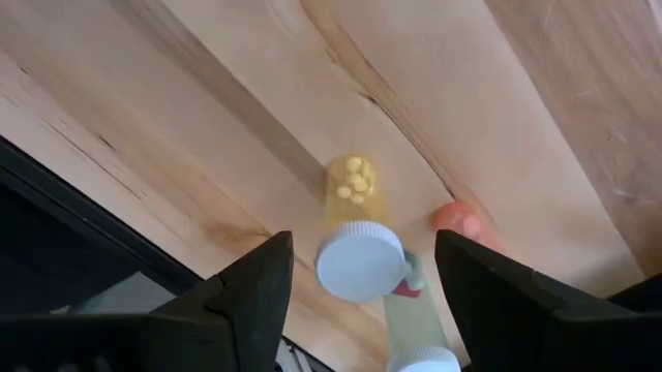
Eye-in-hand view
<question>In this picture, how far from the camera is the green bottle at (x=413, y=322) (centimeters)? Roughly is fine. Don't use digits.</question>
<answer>Fourteen centimetres</answer>
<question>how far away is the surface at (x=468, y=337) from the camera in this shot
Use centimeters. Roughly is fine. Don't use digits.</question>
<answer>Nine centimetres</answer>
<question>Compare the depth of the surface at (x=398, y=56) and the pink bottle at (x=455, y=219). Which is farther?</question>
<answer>The pink bottle at (x=455, y=219)</answer>
